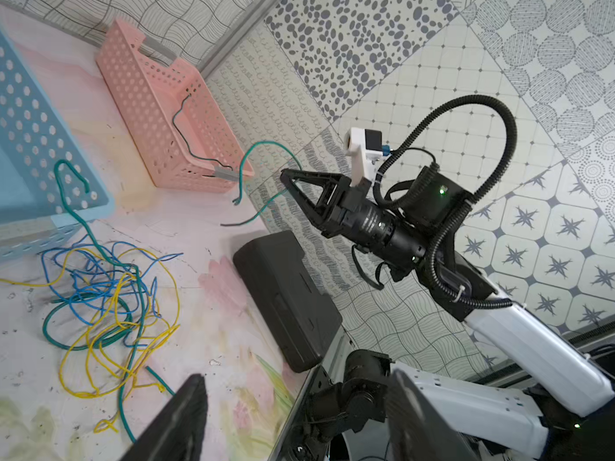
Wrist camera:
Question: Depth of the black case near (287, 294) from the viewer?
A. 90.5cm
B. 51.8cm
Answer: B

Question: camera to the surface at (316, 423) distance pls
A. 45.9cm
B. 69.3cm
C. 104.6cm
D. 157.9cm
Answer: A

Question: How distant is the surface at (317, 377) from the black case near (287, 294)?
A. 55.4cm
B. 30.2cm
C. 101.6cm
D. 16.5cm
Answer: D

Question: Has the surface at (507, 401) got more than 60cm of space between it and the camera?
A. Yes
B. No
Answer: B

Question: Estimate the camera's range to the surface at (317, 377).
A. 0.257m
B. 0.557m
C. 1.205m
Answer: B

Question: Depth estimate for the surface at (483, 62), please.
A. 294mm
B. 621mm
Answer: B

